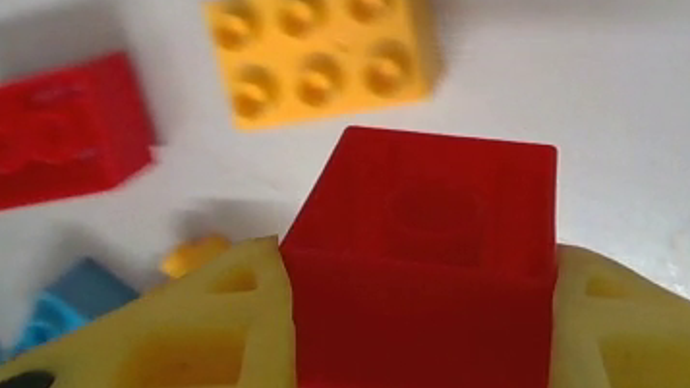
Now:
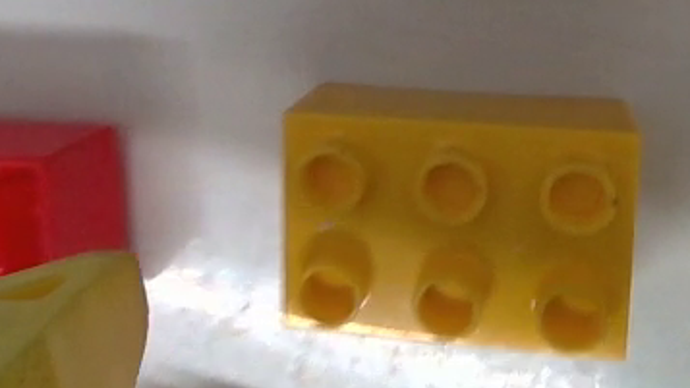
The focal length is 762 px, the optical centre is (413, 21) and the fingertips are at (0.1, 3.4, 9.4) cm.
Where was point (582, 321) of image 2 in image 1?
[393, 80]
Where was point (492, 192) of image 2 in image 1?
[321, 16]
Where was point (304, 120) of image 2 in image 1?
[214, 4]
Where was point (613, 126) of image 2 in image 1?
out of view
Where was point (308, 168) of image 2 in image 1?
[220, 30]
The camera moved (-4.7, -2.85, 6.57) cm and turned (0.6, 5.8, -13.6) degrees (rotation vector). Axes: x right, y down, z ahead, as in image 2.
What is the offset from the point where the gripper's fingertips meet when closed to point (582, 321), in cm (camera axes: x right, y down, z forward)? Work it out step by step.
Same point in image 1: (393, 80)
Lens distortion: small
With the camera's turn undone = (393, 80) rotated by (-0.6, -5.8, 13.6) degrees = (302, 73)
Parallax in x = 302 - 582 = -280 px
Pixels from centre = 302 - 413 = -111 px
Depth = (focal length · move right - pixels from centre · move ahead) / parallax = (762 · (-4.7) - (-111) · 6.57) / (-280) = (-3581.4 - (-729.27)) / (-280) = -2852.13 / (-280) = 10.2 cm
Right of the camera = (x - centre x) · depth / focal length = (582 - 413) · 10.2 / 762 = 2.3 cm
Down from the camera = (y - centre y) · depth / focal length = (321 - 21) · 10.2 / 762 = 4.0 cm
Offset = (right, down, depth) - fingertips = (2.3, 4.0, 10.2) - (0.1, 3.4, 9.4) = (2.2, 0.6, 0.8) cm
Between the fingers? maybe
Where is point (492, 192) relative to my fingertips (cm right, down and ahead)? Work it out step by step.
Same point in image 1: (321, 16)
Lens distortion: small
With the camera's turn undone = (321, 16) rotated by (-0.6, -5.8, 13.6) degrees = (245, -7)
Parallax in x = 245 - 492 = -247 px
Pixels from centre = 245 - 413 = -168 px
Depth = (focal length · move right - pixels from centre · move ahead) / parallax = (762 · (-4.7) - (-168) · 6.57) / (-247) = (-3581.4 - (-1103.76)) / (-247) = -2477.64 / (-247) = 10.0 cm
Right of the camera = (x - centre x) · depth / focal length = (492 - 413) · 10.0 / 762 = 1.0 cm
Down from the camera = (y - centre y) · depth / focal length = (192 - 21) · 10.0 / 762 = 2.2 cm
Offset = (right, down, depth) - fingertips = (1.0, 2.2, 10.0) - (0.1, 3.4, 9.4) = (0.9, -1.2, 0.6) cm
Between the fingers? maybe
